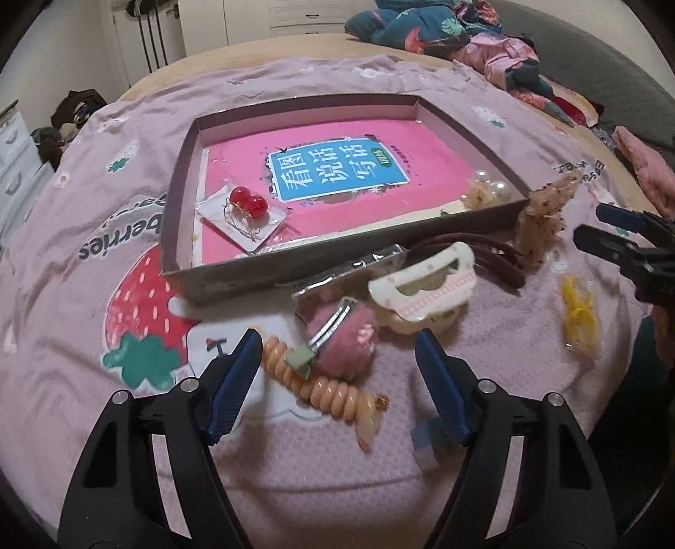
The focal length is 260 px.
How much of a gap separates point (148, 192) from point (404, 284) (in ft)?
0.822

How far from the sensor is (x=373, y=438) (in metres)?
0.112

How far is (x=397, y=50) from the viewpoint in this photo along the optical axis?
774mm

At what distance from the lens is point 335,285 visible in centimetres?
13.3

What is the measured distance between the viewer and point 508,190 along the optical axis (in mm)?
187

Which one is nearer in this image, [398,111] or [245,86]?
[398,111]

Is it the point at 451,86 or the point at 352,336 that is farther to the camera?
the point at 451,86

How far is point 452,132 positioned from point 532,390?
0.952 feet

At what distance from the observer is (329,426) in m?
0.118

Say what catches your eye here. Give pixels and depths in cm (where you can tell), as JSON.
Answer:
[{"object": "peach spiral hair tie", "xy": [325, 389]}, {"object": "small blue box", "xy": [426, 444], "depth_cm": 11.2}, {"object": "dark red hair clip", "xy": [494, 253], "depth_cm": 16.0}, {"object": "pink fuzzy clip", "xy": [346, 342], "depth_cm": 11.7}, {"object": "shallow box", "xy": [181, 203], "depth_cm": 17.5}]

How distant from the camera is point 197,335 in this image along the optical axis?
0.458 feet

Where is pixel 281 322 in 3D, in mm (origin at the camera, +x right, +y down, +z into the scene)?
(-32, 28, 148)

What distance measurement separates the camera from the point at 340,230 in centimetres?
19.2

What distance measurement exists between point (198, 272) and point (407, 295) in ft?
0.372

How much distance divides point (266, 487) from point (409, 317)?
4.62 inches

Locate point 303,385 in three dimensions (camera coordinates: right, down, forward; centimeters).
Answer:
(-1.7, 5.5, 12.0)

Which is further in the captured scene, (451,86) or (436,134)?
(451,86)

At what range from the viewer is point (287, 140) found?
26.2 cm
